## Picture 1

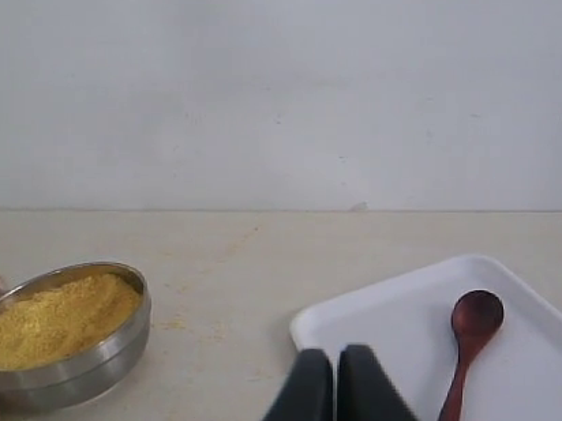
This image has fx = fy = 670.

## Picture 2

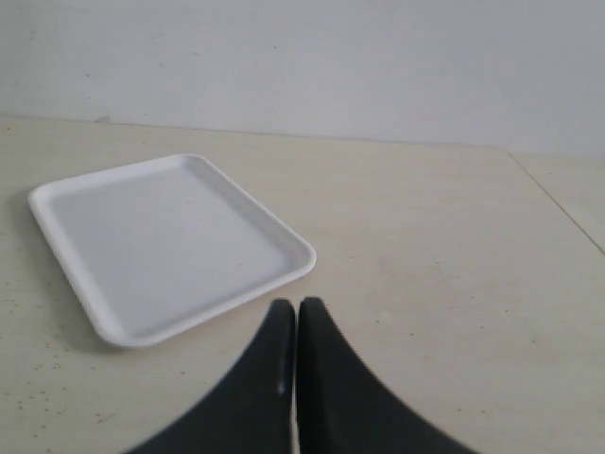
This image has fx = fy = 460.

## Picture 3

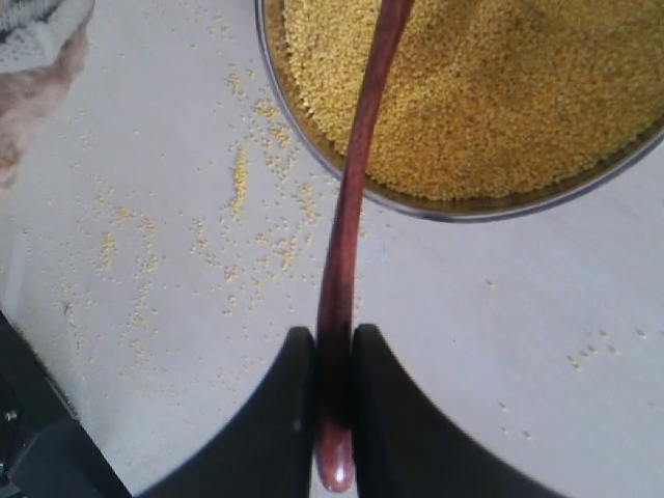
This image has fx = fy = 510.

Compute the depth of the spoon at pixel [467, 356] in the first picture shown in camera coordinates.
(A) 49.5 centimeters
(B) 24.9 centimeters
(A) 49.5 centimeters
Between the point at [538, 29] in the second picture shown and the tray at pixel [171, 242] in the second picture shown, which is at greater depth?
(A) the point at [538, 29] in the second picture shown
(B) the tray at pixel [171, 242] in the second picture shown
(A) the point at [538, 29] in the second picture shown
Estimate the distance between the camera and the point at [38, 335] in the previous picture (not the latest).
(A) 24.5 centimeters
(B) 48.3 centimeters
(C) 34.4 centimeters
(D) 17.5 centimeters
(C) 34.4 centimeters
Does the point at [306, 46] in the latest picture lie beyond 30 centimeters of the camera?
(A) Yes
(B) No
(B) No
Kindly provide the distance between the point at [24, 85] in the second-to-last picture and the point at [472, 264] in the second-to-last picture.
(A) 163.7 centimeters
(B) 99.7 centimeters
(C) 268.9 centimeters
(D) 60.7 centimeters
(D) 60.7 centimeters
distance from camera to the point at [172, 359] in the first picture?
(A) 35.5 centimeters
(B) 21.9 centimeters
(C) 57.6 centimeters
(C) 57.6 centimeters
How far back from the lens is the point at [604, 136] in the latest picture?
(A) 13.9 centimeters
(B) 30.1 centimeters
(A) 13.9 centimeters
